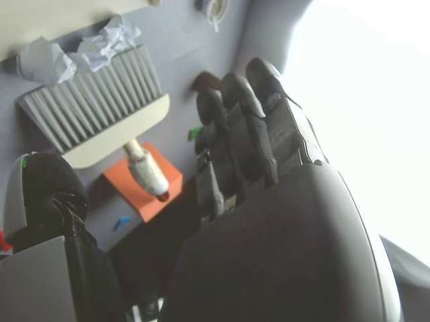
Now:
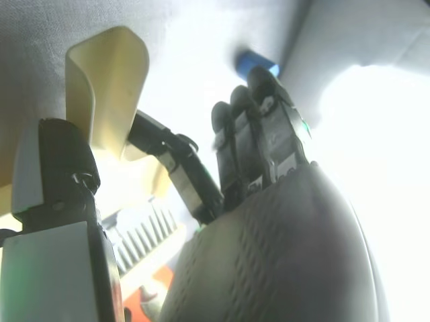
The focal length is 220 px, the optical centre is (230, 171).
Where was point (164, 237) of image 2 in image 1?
[146, 103]
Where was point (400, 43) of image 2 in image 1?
out of view
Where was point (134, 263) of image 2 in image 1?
[115, 119]
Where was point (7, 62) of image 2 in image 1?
out of view
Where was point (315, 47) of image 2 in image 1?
out of view
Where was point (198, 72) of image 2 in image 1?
out of view
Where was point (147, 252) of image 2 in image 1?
[128, 111]
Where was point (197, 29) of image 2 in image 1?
out of view
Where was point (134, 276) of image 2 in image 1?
[116, 131]
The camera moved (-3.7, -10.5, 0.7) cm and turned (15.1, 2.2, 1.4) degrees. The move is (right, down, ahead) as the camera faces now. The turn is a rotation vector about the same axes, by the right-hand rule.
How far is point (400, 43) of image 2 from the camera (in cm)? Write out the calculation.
Match in image 1: out of view, so can't triangulate
Estimated depth ≈ 23.7 cm
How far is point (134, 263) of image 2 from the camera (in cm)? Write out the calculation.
Match in image 1: (115, 119)
Lens distortion: small
With the camera's turn undone = (115, 119) rotated by (-15.1, -2.2, -1.4) degrees = (107, 180)
Disparity in y = 180 - 263 = -83 px
Pixels from centre = 180 - 171 = 9 px
Depth = (focal length · move down - pixels from centre · move ahead) / disparity = (220 · (-10.5) - 9 · 0.7) / (-83) = (-2310 - 6.3) / (-83) = -2316.3 / (-83) = 27.9 cm
